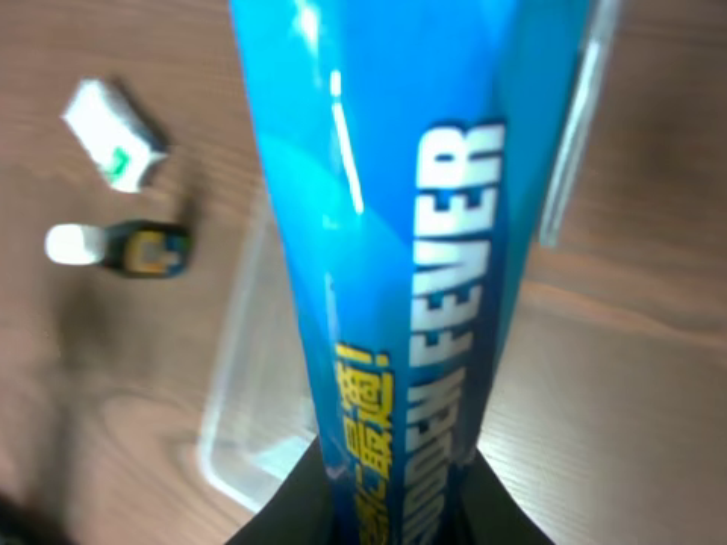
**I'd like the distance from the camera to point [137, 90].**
About 517 mm from the camera.

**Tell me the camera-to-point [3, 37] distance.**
622 mm or so.

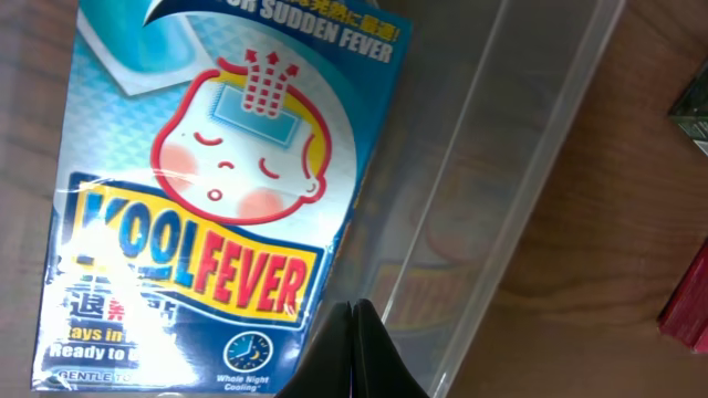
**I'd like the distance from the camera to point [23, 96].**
About 133 mm from the camera.

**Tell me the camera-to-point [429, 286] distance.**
219 mm or so.

